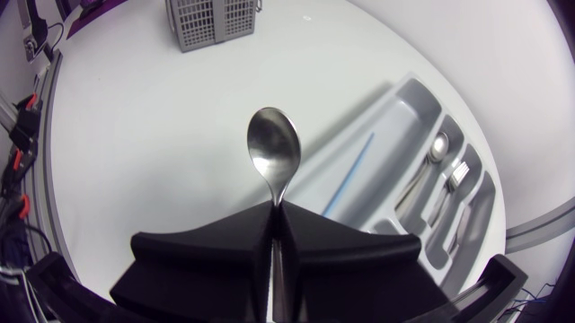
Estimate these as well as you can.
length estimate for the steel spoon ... 4 centimeters
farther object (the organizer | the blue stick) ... the organizer
